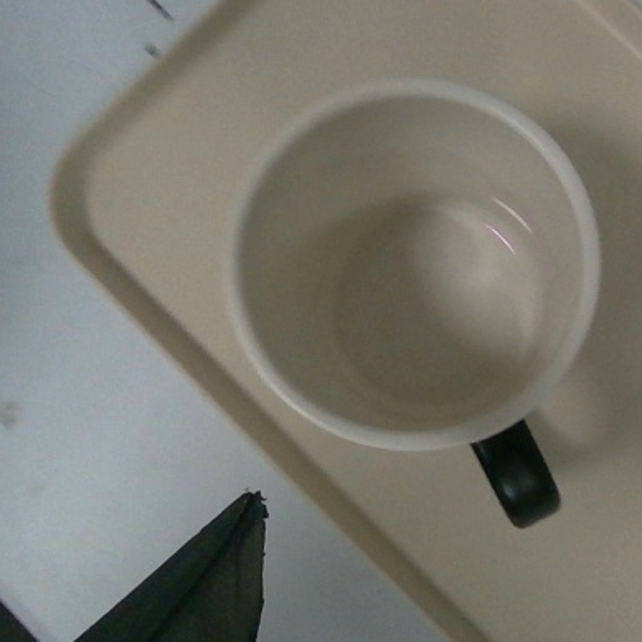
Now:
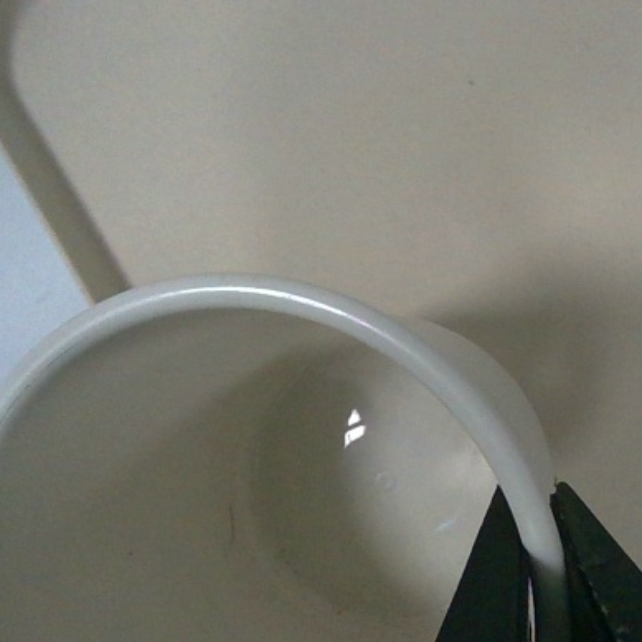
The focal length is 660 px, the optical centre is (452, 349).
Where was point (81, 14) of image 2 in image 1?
[131, 157]
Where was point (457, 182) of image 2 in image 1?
[485, 230]
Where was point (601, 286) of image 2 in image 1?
[623, 290]
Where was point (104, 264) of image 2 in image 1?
[198, 365]
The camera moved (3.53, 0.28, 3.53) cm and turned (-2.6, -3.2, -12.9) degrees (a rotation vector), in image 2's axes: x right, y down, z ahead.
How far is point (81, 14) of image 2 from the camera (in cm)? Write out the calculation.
Same point in image 1: (131, 157)
Lens distortion: small
Corrected for the turn = (131, 157) rotated by (2.6, 3.2, 12.9) degrees = (224, 66)
Shift in x = 224 − 81 = 143 px
Pixels from centre = 224 − 452 = -228 px
Depth = (focal length × move right − pixels from centre × move ahead) / shift = (660 × 3.53 − (-228) × 3.53) / 143 = (2329.8 − (-804.84)) / 143 = 3134.64 / 143 = 21.9 cm
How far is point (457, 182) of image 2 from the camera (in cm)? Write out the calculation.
Same point in image 1: (485, 230)
Lens distortion: small
Corrected for the turn = (485, 230) rotated by (2.6, 3.2, 12.9) degrees = (552, 213)
Shift in x = 552 − 457 = 95 px
Pixels from centre = 552 − 452 = 100 px
Depth = (focal length × move right − pixels from centre × move ahead) / shift = (660 × 3.53 − 100 × 3.53) / 95 = (2329.8 − 353) / 95 = 1976.8 / 95 = 20.8 cm
